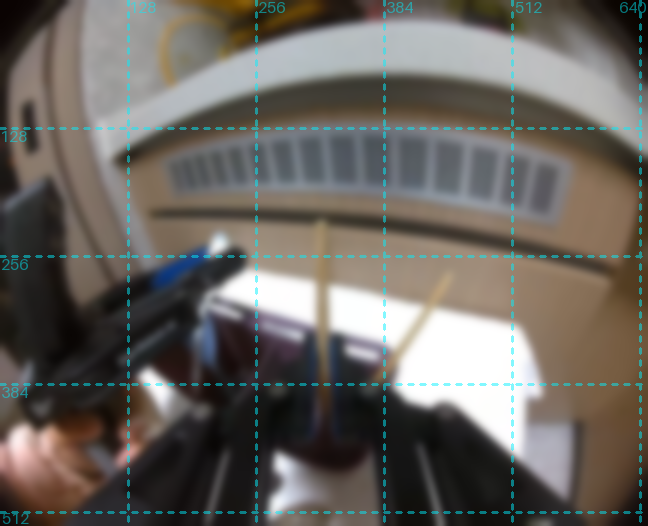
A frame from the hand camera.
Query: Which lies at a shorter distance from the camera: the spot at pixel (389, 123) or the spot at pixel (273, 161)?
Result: The spot at pixel (389, 123).
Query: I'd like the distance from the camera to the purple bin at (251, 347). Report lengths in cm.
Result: 21.2 centimeters.
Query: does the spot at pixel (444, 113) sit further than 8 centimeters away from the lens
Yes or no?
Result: Yes.
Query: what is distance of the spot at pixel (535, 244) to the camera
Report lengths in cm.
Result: 21.4 centimeters.
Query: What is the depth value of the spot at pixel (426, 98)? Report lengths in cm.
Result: 17.7 centimeters.
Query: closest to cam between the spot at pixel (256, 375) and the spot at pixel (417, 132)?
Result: The spot at pixel (256, 375).
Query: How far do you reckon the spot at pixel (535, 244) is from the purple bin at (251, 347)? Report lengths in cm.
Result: 33.3 centimeters.
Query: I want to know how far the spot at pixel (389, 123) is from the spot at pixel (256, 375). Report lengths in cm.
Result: 25.6 centimeters.
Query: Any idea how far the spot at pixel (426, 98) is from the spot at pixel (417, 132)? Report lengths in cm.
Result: 3.8 centimeters.
